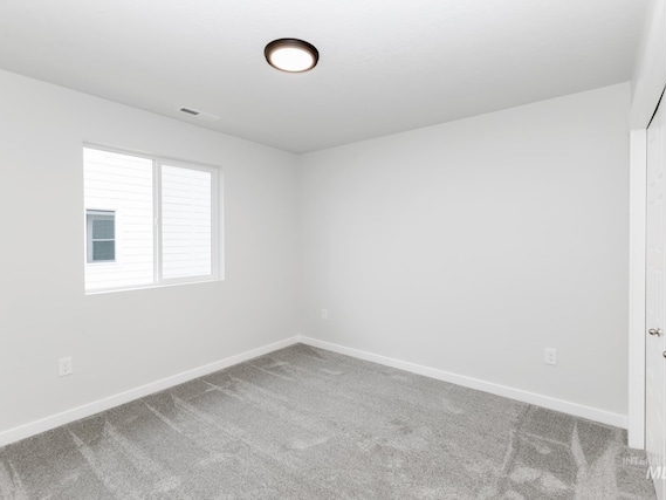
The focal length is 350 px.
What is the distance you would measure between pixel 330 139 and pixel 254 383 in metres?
2.58

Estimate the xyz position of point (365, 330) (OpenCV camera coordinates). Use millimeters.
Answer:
(362, 889, 3899)

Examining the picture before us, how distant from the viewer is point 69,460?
213 cm

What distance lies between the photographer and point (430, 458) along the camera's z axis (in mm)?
2147

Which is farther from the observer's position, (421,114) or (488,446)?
(421,114)

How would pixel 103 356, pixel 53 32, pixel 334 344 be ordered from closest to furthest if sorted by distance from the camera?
pixel 53 32, pixel 103 356, pixel 334 344

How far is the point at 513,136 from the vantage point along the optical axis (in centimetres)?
289

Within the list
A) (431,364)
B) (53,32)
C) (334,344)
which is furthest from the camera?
(334,344)

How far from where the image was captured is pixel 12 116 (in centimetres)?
234

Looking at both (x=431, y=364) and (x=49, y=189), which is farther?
(x=431, y=364)

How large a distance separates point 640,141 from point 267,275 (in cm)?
344

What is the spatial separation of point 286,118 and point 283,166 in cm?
116

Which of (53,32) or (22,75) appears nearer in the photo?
(53,32)

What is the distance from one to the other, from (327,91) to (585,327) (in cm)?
257

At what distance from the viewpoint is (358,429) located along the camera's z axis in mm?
2485

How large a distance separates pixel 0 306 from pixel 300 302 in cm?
284

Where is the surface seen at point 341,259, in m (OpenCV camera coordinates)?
(0.10, 0.11, 4.09)

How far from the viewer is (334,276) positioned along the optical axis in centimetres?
418

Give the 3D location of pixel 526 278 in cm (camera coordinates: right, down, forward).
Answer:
(156, 23, 286)

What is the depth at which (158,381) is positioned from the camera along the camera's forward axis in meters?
3.12

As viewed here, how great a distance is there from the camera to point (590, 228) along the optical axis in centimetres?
257

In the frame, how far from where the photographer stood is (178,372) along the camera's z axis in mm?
3267

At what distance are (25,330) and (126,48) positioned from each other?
6.41ft
